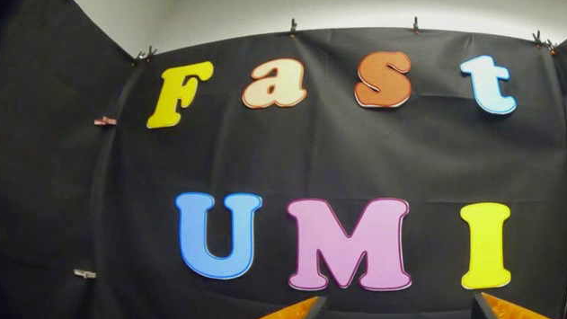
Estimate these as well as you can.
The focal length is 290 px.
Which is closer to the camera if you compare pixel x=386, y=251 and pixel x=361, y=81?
Pixel x=386, y=251.
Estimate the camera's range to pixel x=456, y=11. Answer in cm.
150.1 cm.
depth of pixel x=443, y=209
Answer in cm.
70.4 cm.
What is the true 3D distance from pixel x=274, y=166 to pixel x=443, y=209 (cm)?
51.8 cm.
